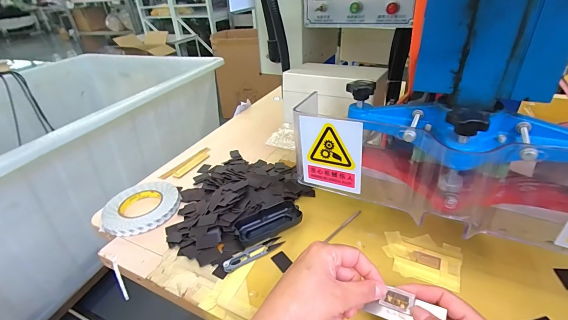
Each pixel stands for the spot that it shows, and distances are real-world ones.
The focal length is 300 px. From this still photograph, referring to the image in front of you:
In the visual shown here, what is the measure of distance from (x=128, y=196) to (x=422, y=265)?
56.1 cm

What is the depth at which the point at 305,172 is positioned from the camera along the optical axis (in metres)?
0.407

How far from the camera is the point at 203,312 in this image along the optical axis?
408 mm

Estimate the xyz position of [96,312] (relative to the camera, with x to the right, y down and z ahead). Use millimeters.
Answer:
(-800, 648, 1259)

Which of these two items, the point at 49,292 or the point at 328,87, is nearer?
the point at 328,87

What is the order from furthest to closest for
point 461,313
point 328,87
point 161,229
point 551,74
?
point 161,229, point 328,87, point 461,313, point 551,74

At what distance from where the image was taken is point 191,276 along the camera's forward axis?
1.478ft

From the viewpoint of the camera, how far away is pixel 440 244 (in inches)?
18.21

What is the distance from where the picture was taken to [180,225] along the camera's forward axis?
21.25 inches

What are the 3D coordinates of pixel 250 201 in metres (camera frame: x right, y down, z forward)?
(-0.061, 0.077, 0.547)

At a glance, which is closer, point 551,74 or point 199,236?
point 551,74

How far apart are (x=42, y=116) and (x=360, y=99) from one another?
2.287 m

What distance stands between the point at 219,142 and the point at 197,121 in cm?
92.8

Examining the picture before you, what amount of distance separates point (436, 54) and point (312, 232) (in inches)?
12.55

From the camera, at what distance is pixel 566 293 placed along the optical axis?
0.382 meters

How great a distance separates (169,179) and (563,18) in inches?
27.05

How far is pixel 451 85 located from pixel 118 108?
118.6 cm

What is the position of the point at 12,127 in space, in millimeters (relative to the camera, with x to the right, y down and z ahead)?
(-1648, -198, 1791)

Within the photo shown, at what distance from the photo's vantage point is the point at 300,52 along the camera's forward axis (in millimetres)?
600

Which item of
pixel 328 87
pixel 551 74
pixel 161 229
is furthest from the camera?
pixel 161 229

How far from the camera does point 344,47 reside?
0.846 metres

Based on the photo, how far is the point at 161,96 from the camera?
1.379m

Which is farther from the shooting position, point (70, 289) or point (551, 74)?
point (70, 289)
